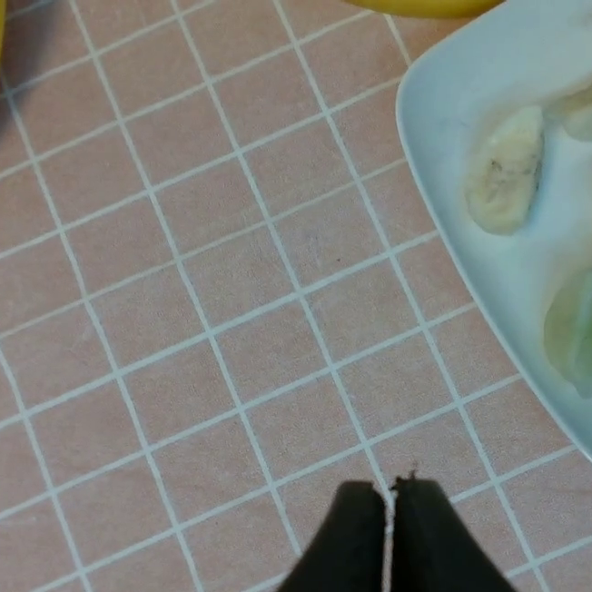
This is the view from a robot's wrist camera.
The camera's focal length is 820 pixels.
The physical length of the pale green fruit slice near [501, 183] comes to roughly 0.057 m.
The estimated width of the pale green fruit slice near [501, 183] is 0.033 m.
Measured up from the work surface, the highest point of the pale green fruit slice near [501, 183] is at 0.032 m.
